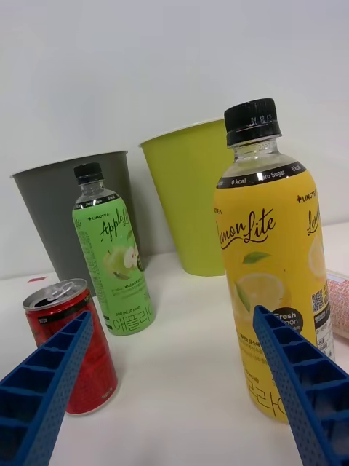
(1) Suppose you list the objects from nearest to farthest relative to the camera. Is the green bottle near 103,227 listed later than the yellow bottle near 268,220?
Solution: Yes.
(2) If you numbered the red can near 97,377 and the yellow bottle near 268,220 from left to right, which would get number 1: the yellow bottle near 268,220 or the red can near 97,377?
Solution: The red can.
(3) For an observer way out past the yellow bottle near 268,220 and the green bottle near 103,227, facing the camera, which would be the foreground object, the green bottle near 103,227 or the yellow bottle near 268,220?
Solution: The green bottle.
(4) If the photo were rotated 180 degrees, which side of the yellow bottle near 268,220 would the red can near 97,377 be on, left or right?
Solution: Right.
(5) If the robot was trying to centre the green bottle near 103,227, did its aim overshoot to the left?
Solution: No.
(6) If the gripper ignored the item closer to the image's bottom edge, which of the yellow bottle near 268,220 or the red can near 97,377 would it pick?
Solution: The yellow bottle.
